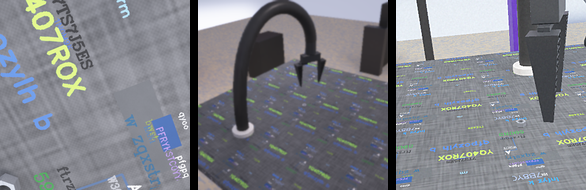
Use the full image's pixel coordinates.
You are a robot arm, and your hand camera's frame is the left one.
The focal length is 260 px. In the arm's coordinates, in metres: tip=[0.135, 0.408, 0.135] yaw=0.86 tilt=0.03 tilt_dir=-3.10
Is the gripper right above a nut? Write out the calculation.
Nut: at (7, 181)
Where the gripper would land: (108, 101)
Error right in the picture: about -0.068 m
Error up in the picture: about -0.059 m
Picture right, in the arm's axes = (cos(yaw), sin(yaw)) = (cos(0.86), sin(0.86)) = (0.652, 0.758)
Picture up, in the arm's axes = (-sin(yaw), cos(yaw)) = (-0.758, 0.652)
Move = error right * picture right + error up * picture up = -0.068 * (0.652, 0.758) + (-0.059) * (-0.758, 0.652) = (0.000, -0.090) m
Goal = tip + move = (0.135, 0.408) + (0.000, -0.090) = (0.135, 0.318) m
Distance to move = sqrt(0.000^2 + (-0.090)^2) = 0.090 m
Lined up (within 0.02 m)? 0.090 >= 0.02, so no
